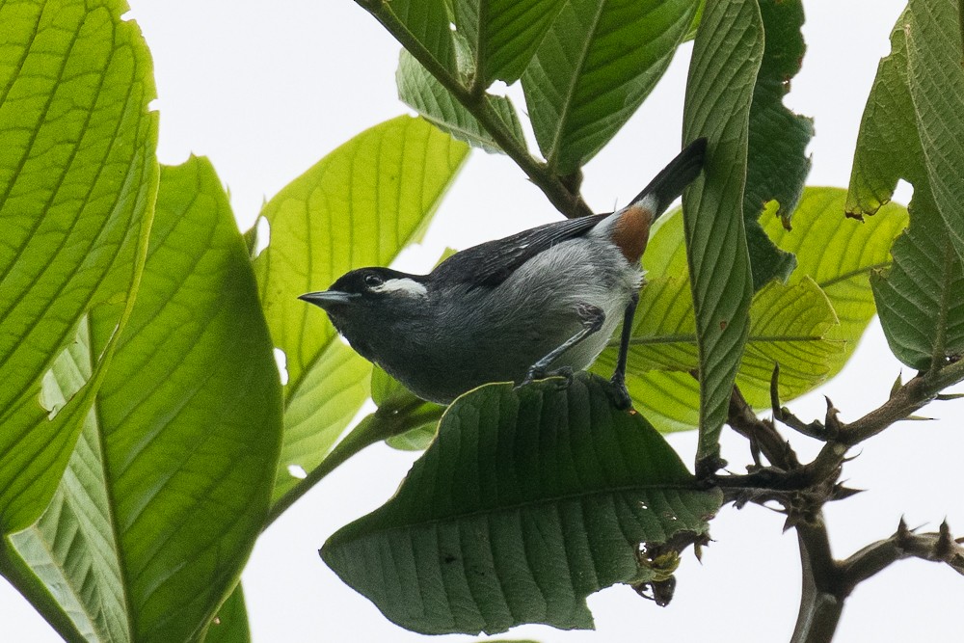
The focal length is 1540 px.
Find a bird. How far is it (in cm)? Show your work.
Location: (510, 300)
Endpoints: (357, 352), (701, 170)
Apparent size = sqrt((701 - 357)^2 + (352 - 170)^2) = 389 px
True size ≈ 10.1 cm
Distance = focal length * true size / apparent size = 1540 * 10.1 / 389 = 40.0 cm
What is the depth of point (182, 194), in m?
0.322
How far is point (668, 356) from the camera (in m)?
0.348
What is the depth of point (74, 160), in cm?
28.3
